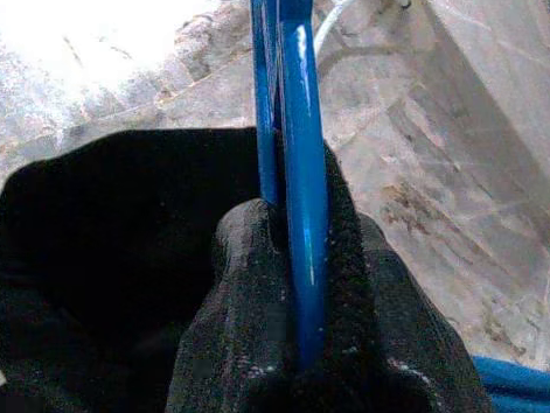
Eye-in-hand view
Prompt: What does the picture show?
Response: It shows a shiny blue object held up against dark, textured fabric over a marbled surface.

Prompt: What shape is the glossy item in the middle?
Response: Long, narrow and slightly tapered.

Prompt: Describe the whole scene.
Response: A glossy blue object with long, narrow parts stands upright against bunched black fabric. Behind it is a grey and brown marbled surface with a bright glare at the upper left. A bit of something blue also shows at the lower right edge.

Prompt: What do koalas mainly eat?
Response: Koalas mainly eat eucalyptus leaves.

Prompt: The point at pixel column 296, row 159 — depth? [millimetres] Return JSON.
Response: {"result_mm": 69}

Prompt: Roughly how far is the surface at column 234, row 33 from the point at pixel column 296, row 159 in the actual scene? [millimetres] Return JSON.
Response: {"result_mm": 1049}

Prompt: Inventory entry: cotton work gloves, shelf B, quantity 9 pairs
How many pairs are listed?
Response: The entry lists 9 pairs of cotton work gloves.

